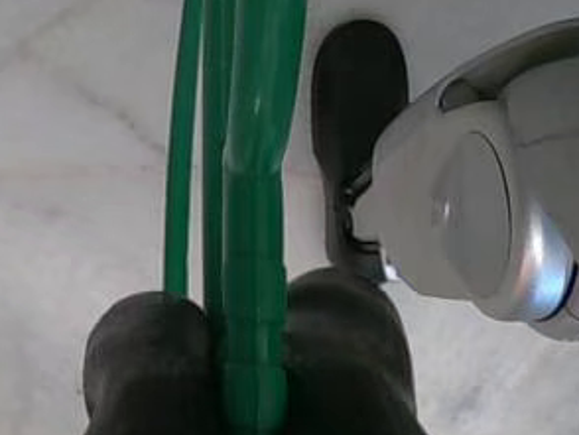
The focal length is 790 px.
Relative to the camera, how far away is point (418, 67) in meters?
0.62

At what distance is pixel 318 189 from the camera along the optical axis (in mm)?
641

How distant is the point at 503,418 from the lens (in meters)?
0.70

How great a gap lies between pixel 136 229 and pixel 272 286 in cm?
57.4

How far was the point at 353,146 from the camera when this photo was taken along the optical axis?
60.8cm

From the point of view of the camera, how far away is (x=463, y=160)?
0.31m

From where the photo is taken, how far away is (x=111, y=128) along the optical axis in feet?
2.00

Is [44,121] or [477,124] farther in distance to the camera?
[44,121]

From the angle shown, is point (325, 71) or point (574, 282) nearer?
point (574, 282)

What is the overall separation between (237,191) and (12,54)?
1.875ft

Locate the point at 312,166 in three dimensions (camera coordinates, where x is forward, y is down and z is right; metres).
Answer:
(0.636, -0.039, 0.016)

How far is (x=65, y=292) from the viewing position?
0.64 m

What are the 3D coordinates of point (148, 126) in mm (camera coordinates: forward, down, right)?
(609, -70, -108)

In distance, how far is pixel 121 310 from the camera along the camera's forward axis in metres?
0.08

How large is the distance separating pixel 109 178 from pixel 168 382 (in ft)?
1.87

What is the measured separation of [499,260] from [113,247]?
16.18 inches

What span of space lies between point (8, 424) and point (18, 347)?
7.5cm

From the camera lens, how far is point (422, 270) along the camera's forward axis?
15.45 inches

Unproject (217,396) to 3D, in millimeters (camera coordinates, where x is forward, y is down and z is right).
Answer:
(70, 16, -6)

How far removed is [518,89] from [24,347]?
499 millimetres
